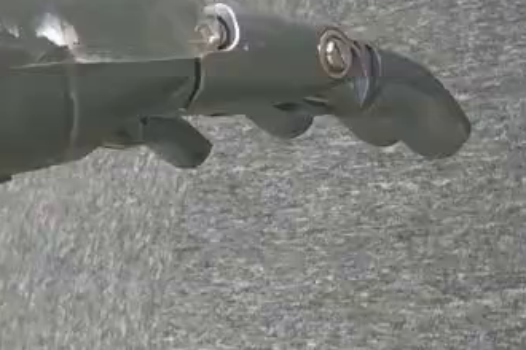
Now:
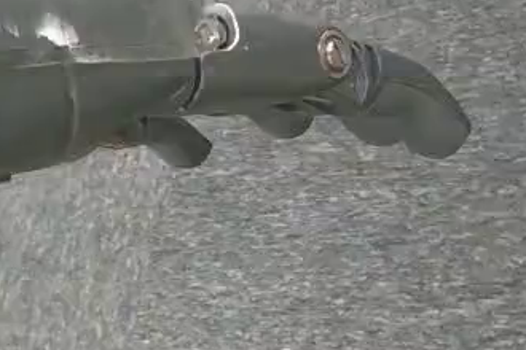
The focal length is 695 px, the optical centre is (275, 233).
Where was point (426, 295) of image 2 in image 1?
[451, 286]
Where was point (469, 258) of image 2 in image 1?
[494, 248]
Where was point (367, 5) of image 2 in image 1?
out of view
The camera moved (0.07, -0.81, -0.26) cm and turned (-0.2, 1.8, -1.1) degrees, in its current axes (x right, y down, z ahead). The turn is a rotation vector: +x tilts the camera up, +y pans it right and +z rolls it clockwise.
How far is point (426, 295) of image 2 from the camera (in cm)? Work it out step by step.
In image 1: (451, 286)
Lens distortion: small
Corrected for the turn = (451, 286) rotated by (0.2, -1.8, 1.1) degrees = (427, 286)
Parallax in y = 286 - 295 = -9 px, too small to triangulate
Depth by eye: about 66.3 cm
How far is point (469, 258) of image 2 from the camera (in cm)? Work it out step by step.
In image 1: (494, 248)
Lens distortion: small
Corrected for the turn = (494, 248) rotated by (0.2, -1.8, 1.1) degrees = (470, 249)
Parallax in y = 249 - 258 = -9 px, too small to triangulate
Depth by eye: about 65.7 cm
